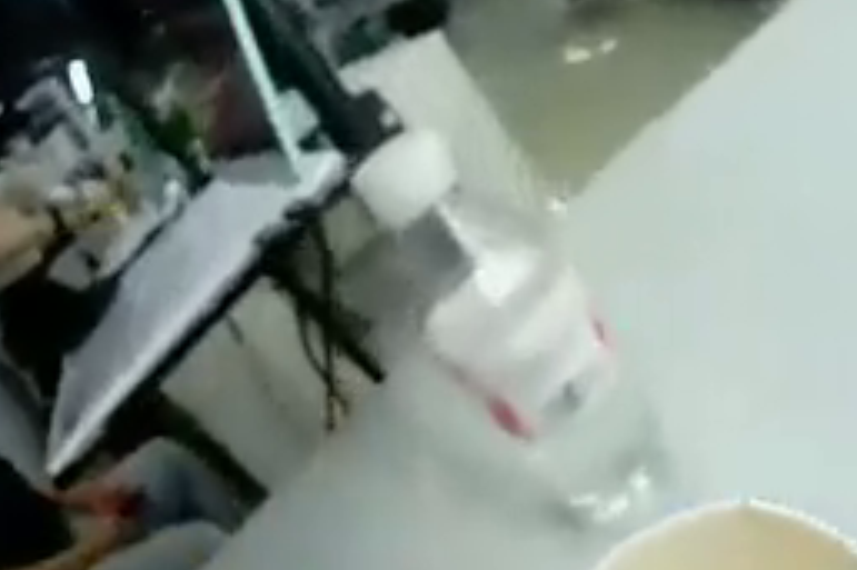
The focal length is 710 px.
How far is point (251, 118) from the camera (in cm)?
42.3
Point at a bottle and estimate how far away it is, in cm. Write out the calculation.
Pixel: (501, 308)
Opposite edges: (446, 368), (579, 279)
Apparent size = sqrt((579 - 446)^2 + (368 - 279)^2) = 160 px
True size ≈ 5.6 cm
Depth = focal length * true size / apparent size = 710 * 5.6 / 160 = 24.8 cm
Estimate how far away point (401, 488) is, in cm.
38.7
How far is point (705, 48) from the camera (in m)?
2.803
